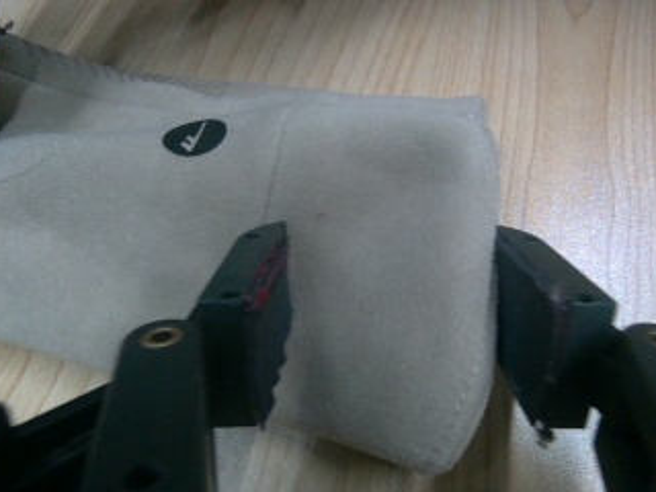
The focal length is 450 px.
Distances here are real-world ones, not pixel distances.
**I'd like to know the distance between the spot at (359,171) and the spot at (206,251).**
Looks like 39 mm.

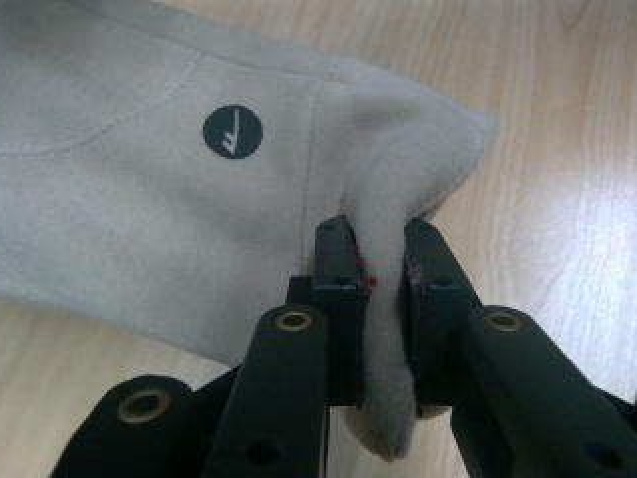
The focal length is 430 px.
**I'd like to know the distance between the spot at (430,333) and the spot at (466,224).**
Looks like 102 mm.

